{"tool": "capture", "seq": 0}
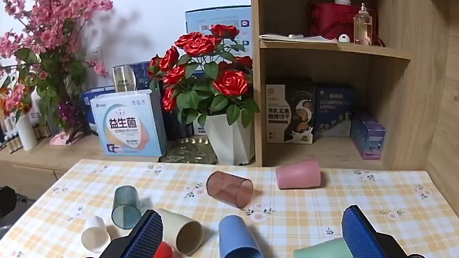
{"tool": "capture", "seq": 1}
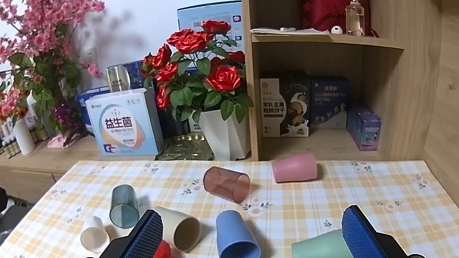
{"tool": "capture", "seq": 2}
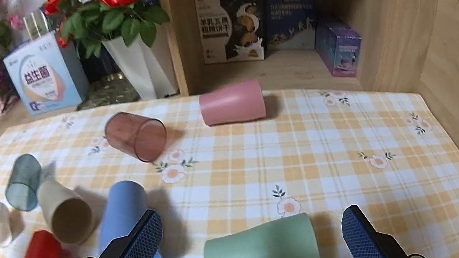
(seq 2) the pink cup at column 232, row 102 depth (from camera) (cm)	39.7
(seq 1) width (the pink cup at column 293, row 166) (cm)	6.6
